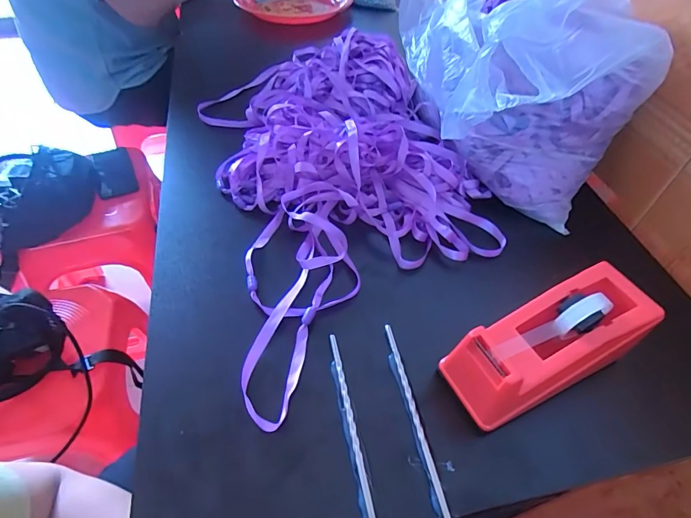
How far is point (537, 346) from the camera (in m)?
0.283
